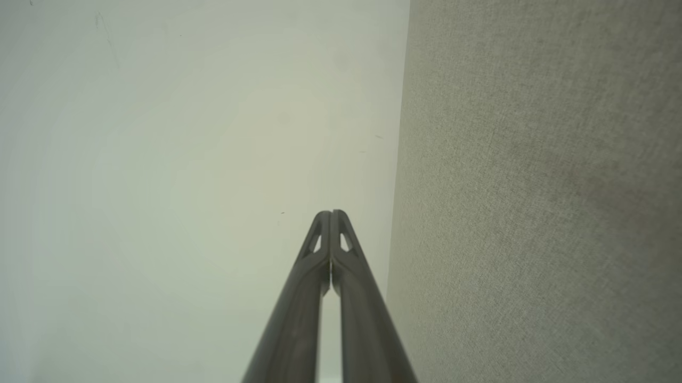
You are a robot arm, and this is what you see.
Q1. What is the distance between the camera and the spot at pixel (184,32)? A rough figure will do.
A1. I'd estimate 331mm.

